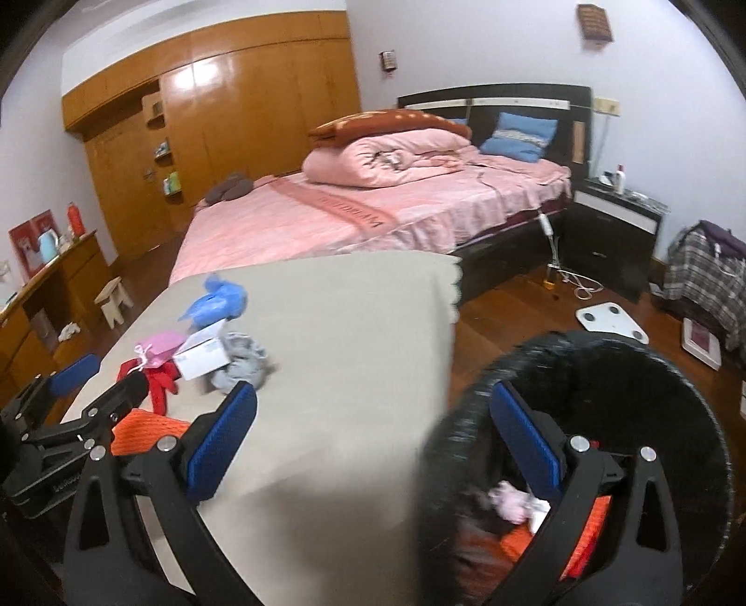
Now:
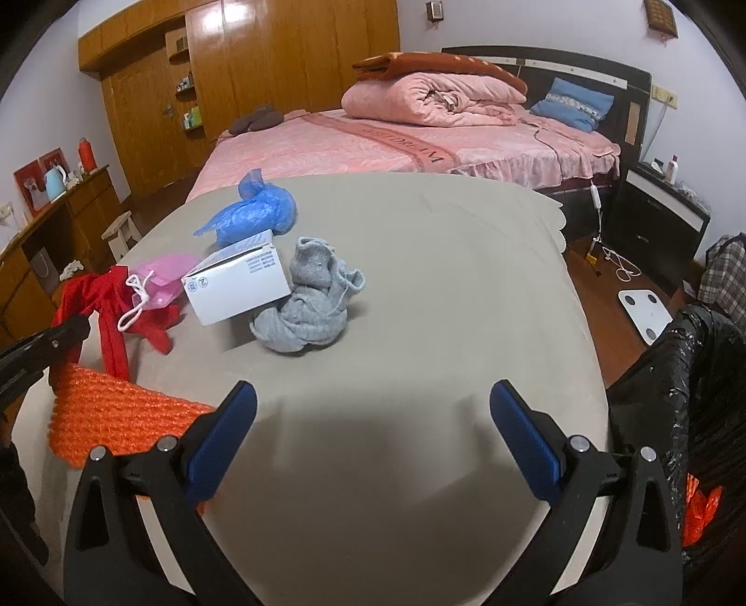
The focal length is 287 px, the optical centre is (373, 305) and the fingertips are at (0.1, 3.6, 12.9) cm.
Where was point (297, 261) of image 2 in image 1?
[230, 345]
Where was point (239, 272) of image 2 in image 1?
[202, 352]
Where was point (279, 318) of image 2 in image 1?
[225, 375]
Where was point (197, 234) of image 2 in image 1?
[180, 320]
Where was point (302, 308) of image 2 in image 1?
[236, 370]
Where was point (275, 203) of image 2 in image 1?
[229, 297]
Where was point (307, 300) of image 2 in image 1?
[239, 365]
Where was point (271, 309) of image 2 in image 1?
[221, 371]
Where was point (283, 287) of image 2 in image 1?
[224, 360]
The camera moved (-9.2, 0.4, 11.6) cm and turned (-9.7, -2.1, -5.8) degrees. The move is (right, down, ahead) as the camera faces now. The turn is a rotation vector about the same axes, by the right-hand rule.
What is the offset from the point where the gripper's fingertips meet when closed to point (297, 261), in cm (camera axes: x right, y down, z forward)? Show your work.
In image 1: (230, 345)
Lens distortion: too large to triangulate
Estimated depth ~ 14.7 cm
Right of the camera = (x - centre x) * depth / focal length = (297 - 373) * 14.7 / 287 = -3.9 cm
Down from the camera = (y - centre y) * depth / focal length = (261 - 305) * 14.7 / 287 = -2.3 cm
From the fingertips = (right, down, depth) - fingertips = (-3.9, -2.3, 14.7) - (0.1, 3.6, 12.9) = (-4.0, -5.9, 1.8) cm
Would the fingertips close on that exact spot? no
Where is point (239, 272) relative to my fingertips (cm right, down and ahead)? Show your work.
In image 1: (202, 352)
Lens distortion: too large to triangulate
Estimated depth ~ 13.5 cm
Right of the camera ~ -6.9 cm
Down from the camera ~ -1.7 cm
From the fingertips = (right, down, depth) - fingertips = (-6.9, -1.7, 13.5) - (0.1, 3.6, 12.9) = (-7.0, -5.3, 0.6) cm
Would the fingertips close on that exact spot? no
